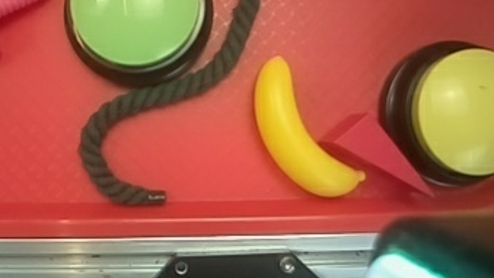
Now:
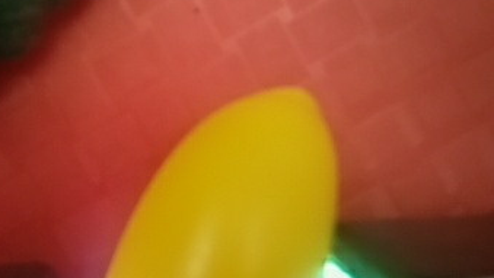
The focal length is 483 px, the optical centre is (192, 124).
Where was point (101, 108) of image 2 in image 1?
[251, 72]
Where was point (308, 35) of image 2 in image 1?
[288, 44]
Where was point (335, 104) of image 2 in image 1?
[299, 57]
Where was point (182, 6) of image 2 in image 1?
[261, 46]
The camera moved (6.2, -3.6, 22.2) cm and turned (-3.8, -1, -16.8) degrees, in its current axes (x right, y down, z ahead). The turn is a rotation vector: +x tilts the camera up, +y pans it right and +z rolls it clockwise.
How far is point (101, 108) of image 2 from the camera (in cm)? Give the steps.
Match in image 1: (251, 72)
Lens distortion: small
With the camera's turn undone = (251, 72) rotated by (3.8, 1, 16.8) degrees = (277, 60)
Parallax in x = 277 - 101 = 176 px
Pixels from centre = 277 - 192 = 85 px
Depth = (focal length · move right - pixels from centre · move ahead) / parallax = (483 · 6.2 - 85 · 22.2) / 176 = (2994.6 - 1887) / 176 = 1107.6 / 176 = 6.3 cm
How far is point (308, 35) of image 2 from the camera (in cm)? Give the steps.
Match in image 1: (288, 44)
Lens distortion: small
With the camera's turn undone = (288, 44) rotated by (3.8, 1, 16.8) degrees = (322, 44)
Parallax in x = 322 - 308 = 14 px
Pixels from centre = 322 - 192 = 130 px
Depth = (focal length · move right - pixels from centre · move ahead) / parallax = (483 · 6.2 - 130 · 22.2) / 14 = (2994.6 - 2886) / 14 = 108.6 / 14 = 7.8 cm
